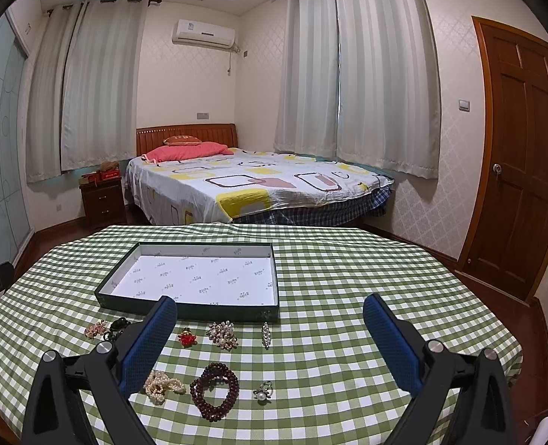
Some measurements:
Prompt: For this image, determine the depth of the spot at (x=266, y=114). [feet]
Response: 8.3 feet

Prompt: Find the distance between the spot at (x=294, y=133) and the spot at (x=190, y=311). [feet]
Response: 7.2 feet

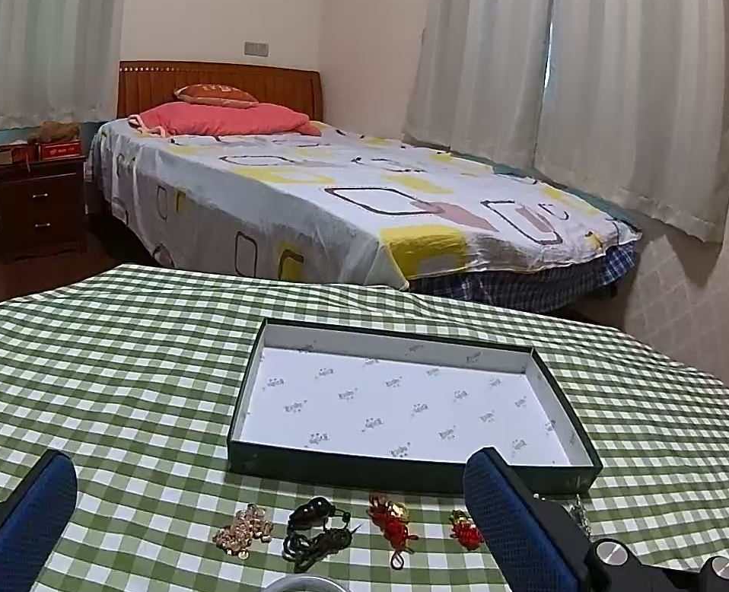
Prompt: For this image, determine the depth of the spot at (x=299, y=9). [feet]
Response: 8.9 feet

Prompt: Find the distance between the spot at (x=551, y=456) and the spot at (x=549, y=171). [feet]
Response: 5.8 feet

